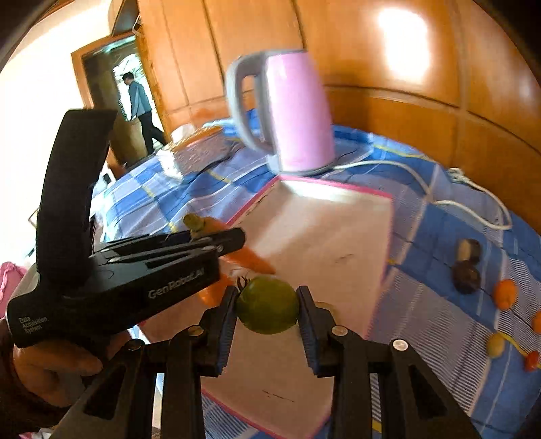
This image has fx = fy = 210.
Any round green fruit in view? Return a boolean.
true
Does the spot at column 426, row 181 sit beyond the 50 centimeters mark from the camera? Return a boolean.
false
